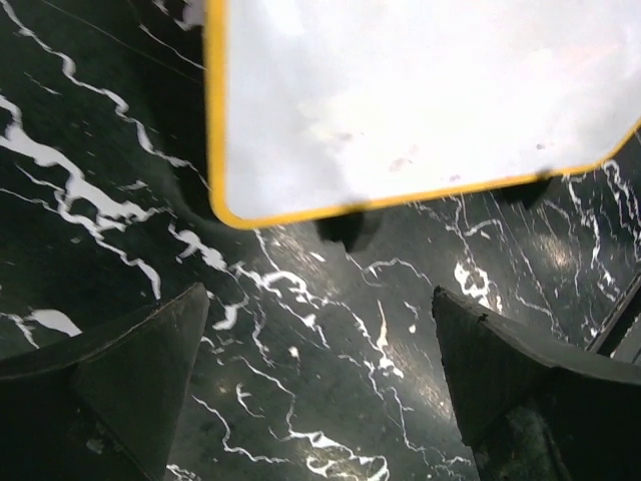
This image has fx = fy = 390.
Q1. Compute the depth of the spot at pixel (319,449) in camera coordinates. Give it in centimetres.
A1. About 25.8 centimetres.

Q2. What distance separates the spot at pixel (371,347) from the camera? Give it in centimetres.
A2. 26.4 centimetres from the camera.

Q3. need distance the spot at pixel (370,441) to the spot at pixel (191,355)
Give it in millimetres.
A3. They're about 190 millimetres apart.

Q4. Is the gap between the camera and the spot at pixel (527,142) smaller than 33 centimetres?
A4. Yes

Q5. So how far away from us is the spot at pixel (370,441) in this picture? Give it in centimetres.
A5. Around 27.7 centimetres.

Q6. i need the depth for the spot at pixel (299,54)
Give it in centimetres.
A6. Close to 13.7 centimetres.

